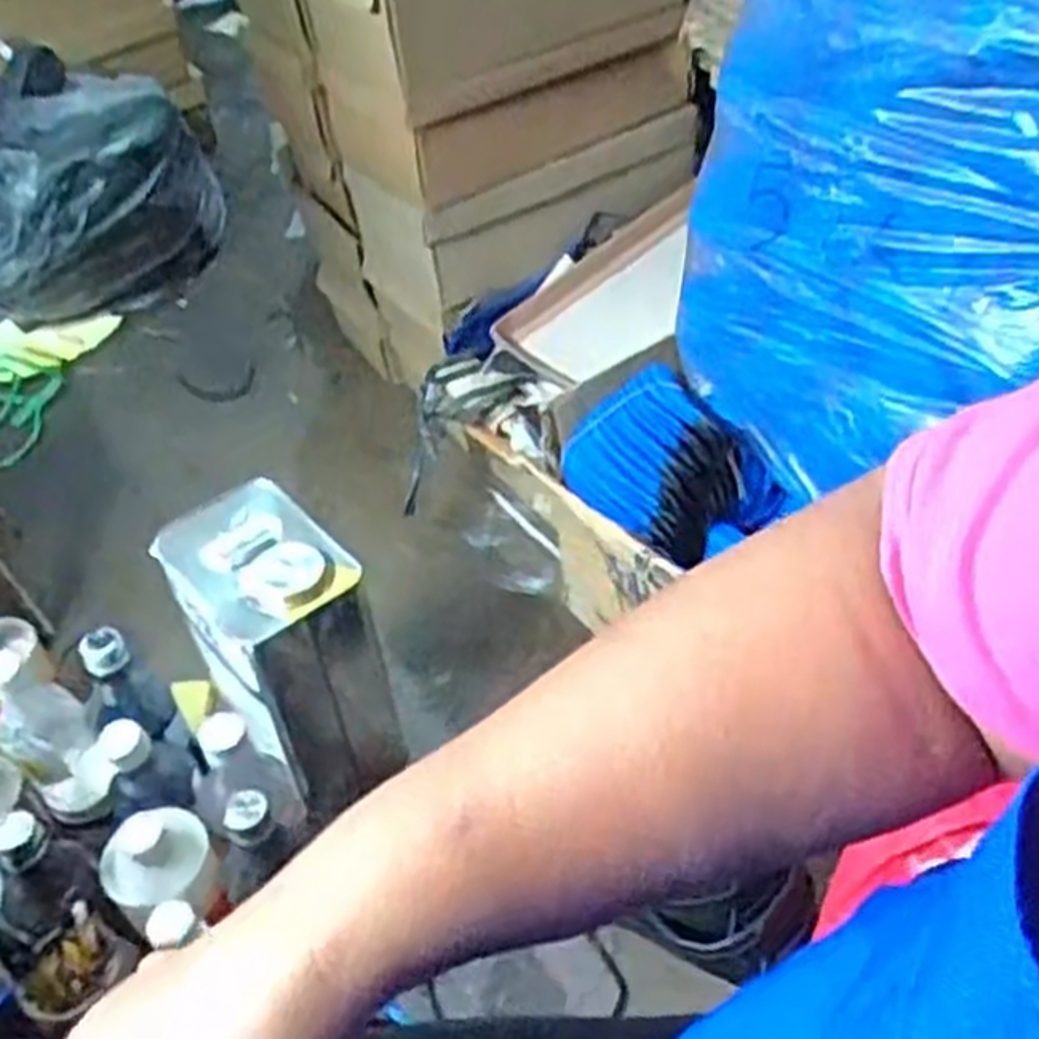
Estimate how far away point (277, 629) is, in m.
0.859
